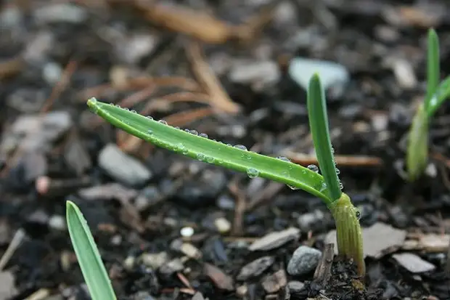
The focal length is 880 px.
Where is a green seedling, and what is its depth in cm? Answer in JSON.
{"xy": [259, 161], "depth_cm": 21.5}
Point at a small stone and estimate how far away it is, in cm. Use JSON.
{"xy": [376, 240], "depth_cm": 24.9}
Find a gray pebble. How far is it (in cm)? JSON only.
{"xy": [123, 166], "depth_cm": 29.6}
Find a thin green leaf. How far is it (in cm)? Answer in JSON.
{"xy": [211, 150], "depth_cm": 21.5}
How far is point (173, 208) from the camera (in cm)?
28.1
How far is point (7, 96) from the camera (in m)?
0.35
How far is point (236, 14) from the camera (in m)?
0.39
